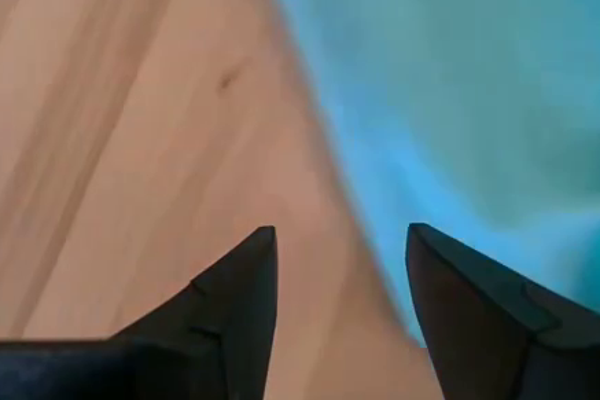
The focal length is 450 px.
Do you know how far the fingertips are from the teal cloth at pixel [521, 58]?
Approx. 12.0 centimetres.
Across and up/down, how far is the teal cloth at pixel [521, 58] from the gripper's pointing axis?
Right 7.6 centimetres, up 3.8 centimetres.
